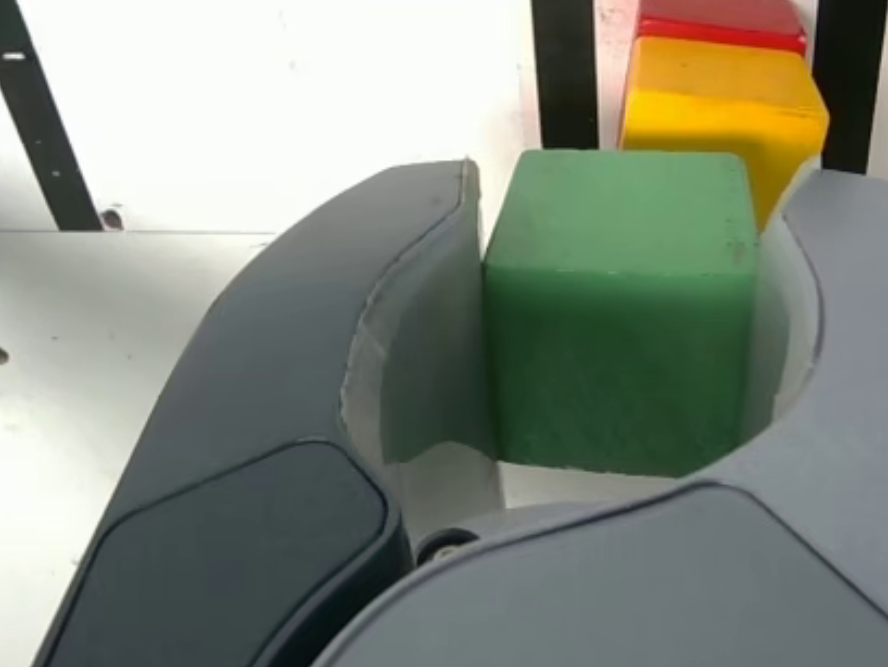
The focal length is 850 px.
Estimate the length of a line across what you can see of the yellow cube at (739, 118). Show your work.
Real size ≈ 4.5 cm
Endpoints: (631, 56), (806, 157)
Apparent size = √((806 − 631)² + (157 − 56)²) = 202 px
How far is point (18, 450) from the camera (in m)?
0.397
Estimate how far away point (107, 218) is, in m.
0.315
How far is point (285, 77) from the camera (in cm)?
27.2
